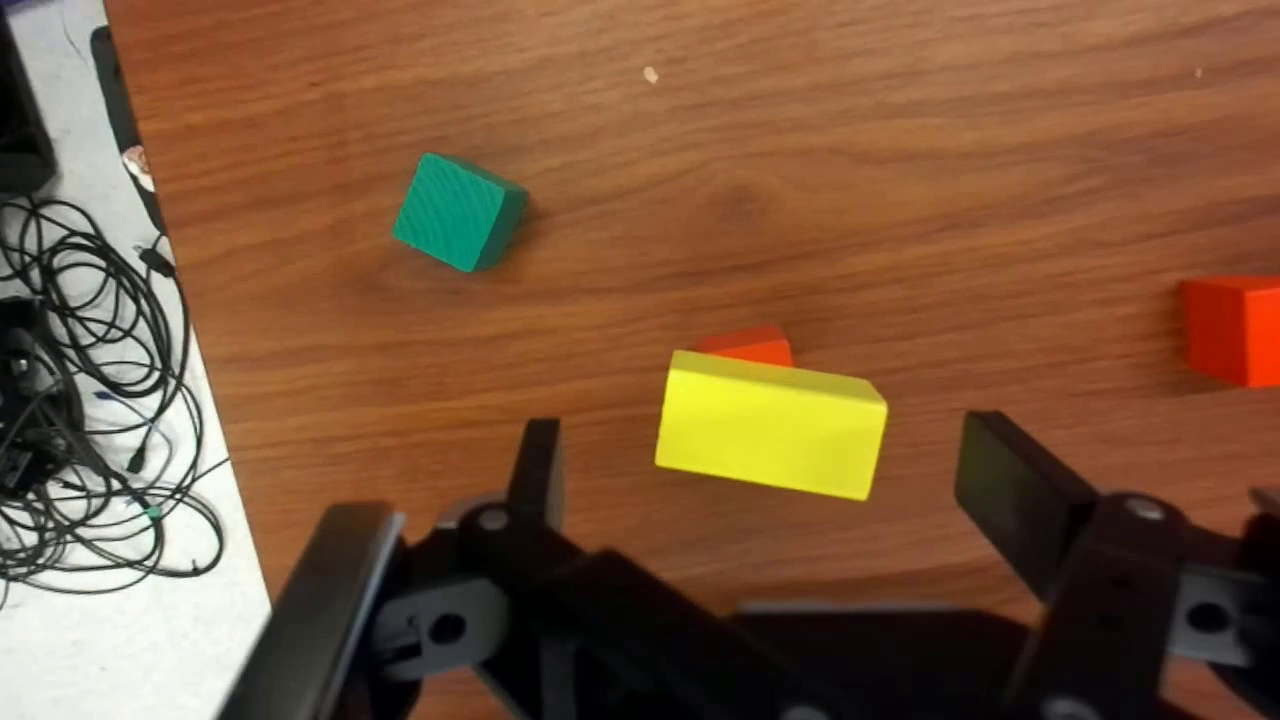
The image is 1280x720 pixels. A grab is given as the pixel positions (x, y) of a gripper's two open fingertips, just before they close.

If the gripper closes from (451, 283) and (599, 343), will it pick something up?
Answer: No

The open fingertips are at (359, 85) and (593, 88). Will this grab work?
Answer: No

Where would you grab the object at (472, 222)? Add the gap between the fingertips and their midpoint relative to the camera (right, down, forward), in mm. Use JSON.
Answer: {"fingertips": [[406, 179], [539, 244]], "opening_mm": 53, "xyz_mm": [-60, -54, 262]}

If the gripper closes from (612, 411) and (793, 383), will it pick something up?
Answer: No

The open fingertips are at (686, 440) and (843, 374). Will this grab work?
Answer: No

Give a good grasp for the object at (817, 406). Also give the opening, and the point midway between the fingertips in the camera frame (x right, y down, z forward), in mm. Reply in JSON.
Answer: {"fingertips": [[753, 487], [773, 324]], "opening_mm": 53, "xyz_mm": [38, 14, 227]}

